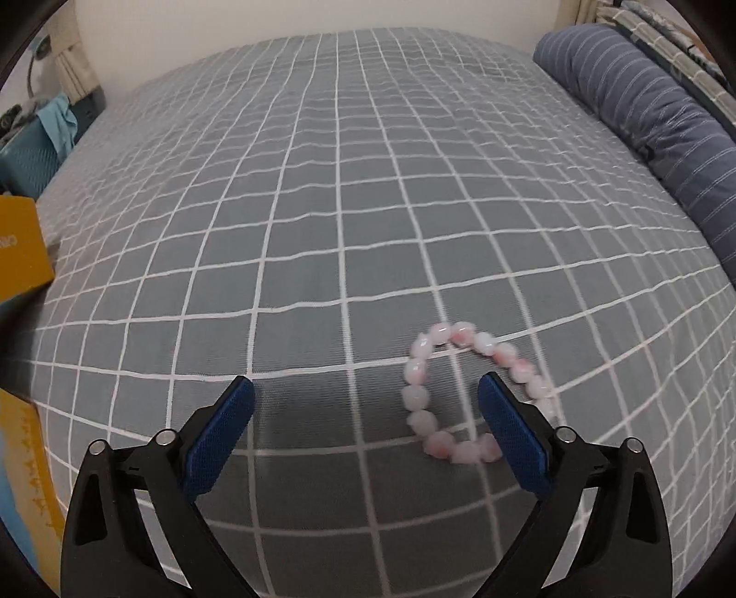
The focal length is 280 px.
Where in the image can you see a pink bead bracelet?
[464,391]

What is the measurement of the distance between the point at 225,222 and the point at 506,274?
196 mm

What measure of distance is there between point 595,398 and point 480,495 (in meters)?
0.08

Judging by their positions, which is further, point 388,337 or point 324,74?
point 324,74

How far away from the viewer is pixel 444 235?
173 mm

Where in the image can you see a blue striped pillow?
(652, 124)

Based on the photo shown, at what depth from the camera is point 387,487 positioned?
0.10m

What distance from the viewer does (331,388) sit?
12.1 centimetres

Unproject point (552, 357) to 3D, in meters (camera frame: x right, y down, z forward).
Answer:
(0.098, 0.029, 0.125)

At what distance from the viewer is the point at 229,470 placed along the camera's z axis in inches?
3.92

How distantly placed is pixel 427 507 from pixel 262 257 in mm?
161

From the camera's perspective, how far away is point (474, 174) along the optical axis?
0.716 feet

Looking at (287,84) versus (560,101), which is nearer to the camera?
(287,84)

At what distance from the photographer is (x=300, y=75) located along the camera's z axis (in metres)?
0.41

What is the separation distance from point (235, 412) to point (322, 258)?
10.1 centimetres

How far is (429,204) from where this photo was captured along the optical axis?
192mm

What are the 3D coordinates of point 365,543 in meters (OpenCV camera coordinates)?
(-0.001, 0.097, 0.083)

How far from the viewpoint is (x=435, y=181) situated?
0.21m

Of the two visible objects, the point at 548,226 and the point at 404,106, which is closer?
the point at 548,226
